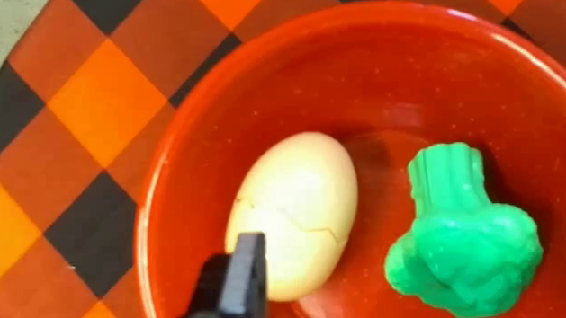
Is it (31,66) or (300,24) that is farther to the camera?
(31,66)

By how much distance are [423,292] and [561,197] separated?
0.056 metres

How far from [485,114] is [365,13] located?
0.190 ft

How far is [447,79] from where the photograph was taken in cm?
22.8

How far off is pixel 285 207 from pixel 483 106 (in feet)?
0.257

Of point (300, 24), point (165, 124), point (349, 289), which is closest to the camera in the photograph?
point (300, 24)

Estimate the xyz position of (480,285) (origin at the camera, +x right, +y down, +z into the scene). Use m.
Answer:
(0.062, 0.040, 0.202)

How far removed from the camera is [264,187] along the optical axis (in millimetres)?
228

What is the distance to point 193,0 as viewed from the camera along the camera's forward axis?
288mm

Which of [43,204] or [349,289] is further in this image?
[43,204]

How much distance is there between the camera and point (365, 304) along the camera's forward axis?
0.833 ft

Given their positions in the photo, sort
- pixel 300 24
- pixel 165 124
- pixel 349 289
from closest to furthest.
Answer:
pixel 300 24, pixel 349 289, pixel 165 124

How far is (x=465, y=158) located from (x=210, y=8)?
0.129 metres

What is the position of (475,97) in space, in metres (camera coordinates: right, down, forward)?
(0.068, -0.022, 0.229)

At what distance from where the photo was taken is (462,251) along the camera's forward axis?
7.85 inches

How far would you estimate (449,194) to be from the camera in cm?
21.4

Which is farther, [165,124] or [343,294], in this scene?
[165,124]

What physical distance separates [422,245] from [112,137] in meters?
0.151

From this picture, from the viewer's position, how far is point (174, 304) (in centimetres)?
23.1

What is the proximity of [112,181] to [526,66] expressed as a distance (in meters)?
0.177

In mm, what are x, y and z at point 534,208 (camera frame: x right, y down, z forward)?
(90, 18, 232)

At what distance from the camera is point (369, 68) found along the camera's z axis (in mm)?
233

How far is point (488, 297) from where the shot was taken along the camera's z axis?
20.2 centimetres
